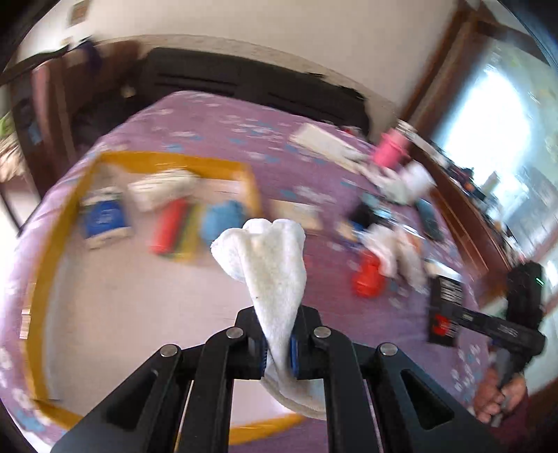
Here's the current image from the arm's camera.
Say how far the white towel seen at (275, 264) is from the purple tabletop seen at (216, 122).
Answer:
around 48.9 centimetres
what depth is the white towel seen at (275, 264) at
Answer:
around 9.7 centimetres
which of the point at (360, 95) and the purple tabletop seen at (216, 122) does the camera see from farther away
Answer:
the point at (360, 95)
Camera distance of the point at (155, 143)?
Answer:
around 31.7 centimetres
